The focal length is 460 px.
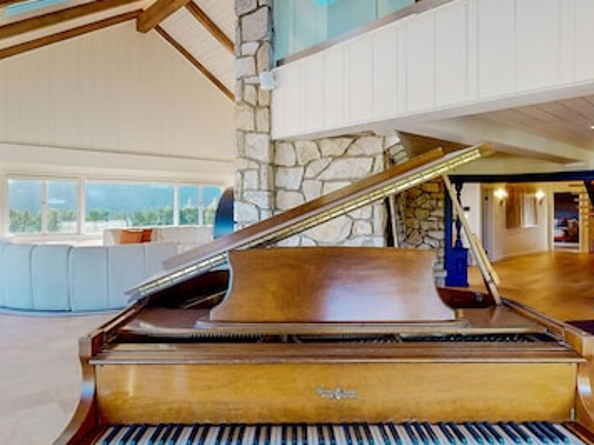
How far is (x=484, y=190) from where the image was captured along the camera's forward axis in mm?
10993

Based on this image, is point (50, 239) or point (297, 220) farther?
point (50, 239)

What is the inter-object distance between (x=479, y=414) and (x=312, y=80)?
371 cm

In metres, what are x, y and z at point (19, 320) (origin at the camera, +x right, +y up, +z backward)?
(-3.13, -1.12, -5.36)

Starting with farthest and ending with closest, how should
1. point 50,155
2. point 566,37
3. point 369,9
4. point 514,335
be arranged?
point 50,155 → point 369,9 → point 566,37 → point 514,335

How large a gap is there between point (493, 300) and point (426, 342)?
0.68 m

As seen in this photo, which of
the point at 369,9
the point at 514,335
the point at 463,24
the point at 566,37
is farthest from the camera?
the point at 369,9

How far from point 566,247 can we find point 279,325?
1593cm

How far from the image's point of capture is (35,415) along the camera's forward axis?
2918 mm

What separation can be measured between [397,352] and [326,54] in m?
3.56

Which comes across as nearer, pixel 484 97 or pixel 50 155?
pixel 484 97

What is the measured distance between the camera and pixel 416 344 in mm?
1382

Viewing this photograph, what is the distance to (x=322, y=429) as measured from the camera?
49.8 inches

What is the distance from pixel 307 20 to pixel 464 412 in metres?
4.12

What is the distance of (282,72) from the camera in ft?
15.6

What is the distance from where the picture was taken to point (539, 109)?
12.4 ft

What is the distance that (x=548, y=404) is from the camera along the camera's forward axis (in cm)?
126

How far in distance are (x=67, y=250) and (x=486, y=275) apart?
5.07m

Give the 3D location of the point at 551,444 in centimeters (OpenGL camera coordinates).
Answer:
(66, -58, -115)

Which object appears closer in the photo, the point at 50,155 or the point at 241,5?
the point at 241,5

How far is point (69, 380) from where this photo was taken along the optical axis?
3512 mm

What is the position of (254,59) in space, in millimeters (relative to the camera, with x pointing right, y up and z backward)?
(-441, 1752, -4953)

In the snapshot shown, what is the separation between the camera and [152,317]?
178 centimetres
